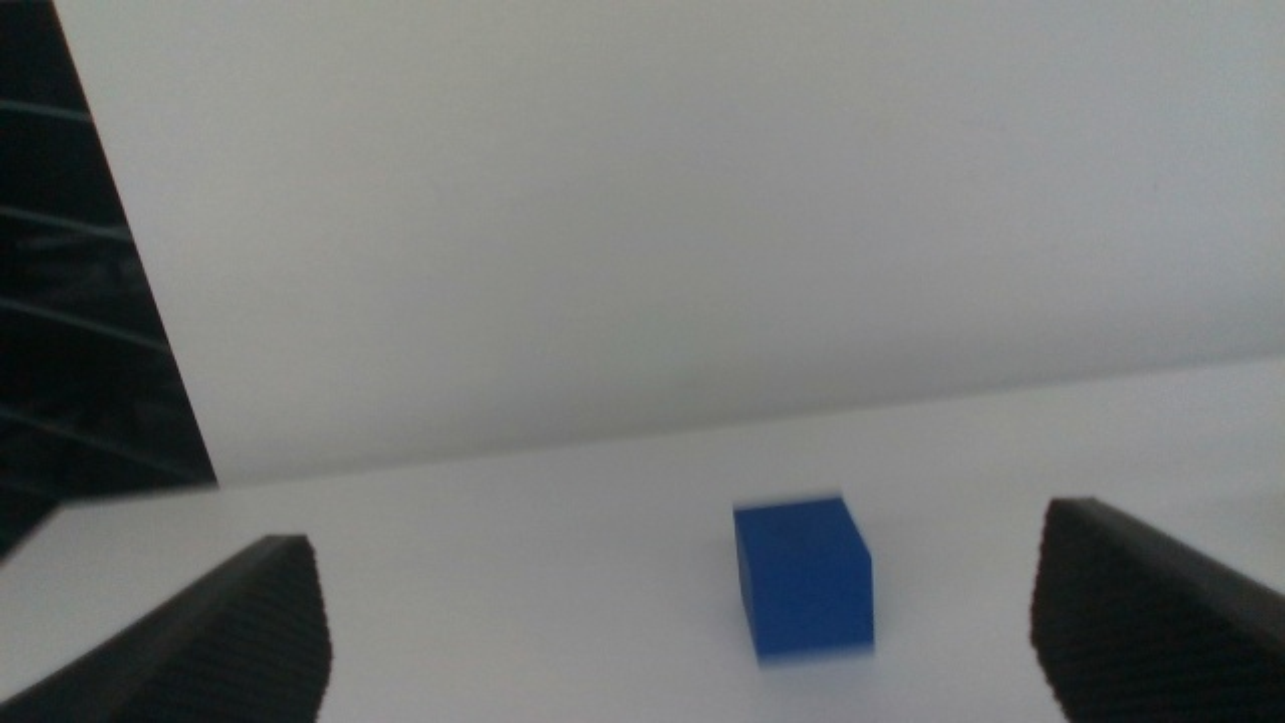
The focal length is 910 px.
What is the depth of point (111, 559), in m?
0.54
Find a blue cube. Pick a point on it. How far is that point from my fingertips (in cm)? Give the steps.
Where the fingertips would meet: pixel (681, 584), depth: about 11.9 cm
Blue cube: pixel (800, 545), depth: about 38.1 cm
Forward = object depth - fingertip depth = 38.1 - 11.9 = 26.2 cm
Right of the fingertips: about 5.8 cm
Down from the fingertips: about 4.7 cm
Distance = sqrt(forward^2 + right^2 + down^2) = sqrt(26.2^2 + 5.8^2 + 4.7^2) = 27.2 cm
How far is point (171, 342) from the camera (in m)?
0.60
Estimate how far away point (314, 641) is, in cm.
11.6
